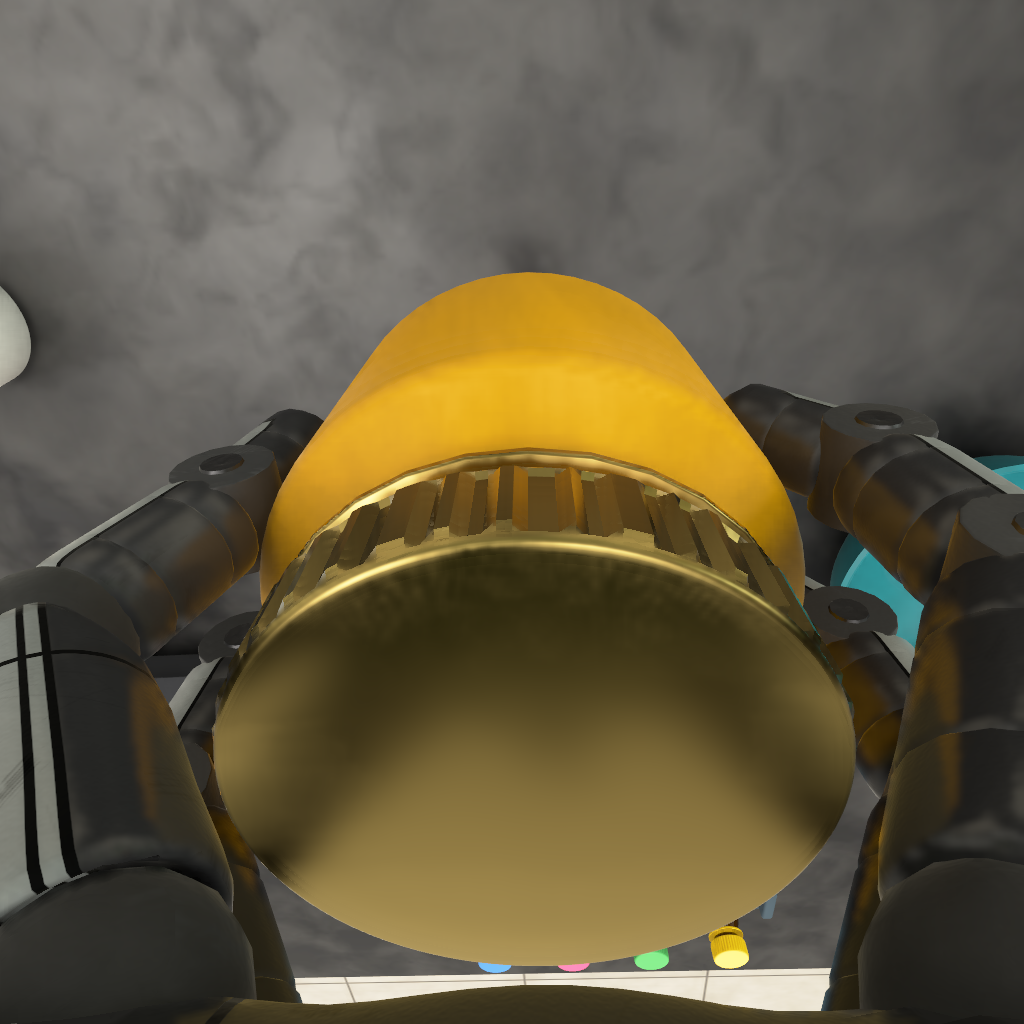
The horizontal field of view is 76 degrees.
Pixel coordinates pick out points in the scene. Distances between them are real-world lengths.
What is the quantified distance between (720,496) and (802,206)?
0.841 feet

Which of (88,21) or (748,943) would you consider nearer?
(88,21)

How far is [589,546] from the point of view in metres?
0.06

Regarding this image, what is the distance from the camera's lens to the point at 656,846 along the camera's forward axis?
0.08 m

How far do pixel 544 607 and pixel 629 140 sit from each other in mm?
269

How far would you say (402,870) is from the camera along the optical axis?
8.6 centimetres

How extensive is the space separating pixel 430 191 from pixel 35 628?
264 mm

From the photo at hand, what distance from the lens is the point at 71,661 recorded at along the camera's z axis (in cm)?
6.4

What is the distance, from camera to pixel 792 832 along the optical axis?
0.08 meters

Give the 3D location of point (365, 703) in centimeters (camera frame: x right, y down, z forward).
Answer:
(-1.6, 2.1, 7.1)

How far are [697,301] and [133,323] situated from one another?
0.881 feet

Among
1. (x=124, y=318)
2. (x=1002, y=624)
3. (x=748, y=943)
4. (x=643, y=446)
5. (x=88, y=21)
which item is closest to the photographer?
(x=1002, y=624)

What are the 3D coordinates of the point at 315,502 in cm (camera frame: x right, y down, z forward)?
(-2.7, -0.1, 9.1)

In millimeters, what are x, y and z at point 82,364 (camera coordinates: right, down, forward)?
(-213, -73, 326)

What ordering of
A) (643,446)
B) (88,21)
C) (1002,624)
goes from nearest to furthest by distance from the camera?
(1002,624)
(643,446)
(88,21)

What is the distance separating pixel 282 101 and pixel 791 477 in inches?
10.50

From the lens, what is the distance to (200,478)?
10.0 cm

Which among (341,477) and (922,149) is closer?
(341,477)

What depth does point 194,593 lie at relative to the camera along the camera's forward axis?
0.09 metres

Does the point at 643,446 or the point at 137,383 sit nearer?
the point at 643,446

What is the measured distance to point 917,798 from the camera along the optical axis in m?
0.05

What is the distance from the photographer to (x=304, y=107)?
269 mm

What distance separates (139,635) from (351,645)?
3.4 cm
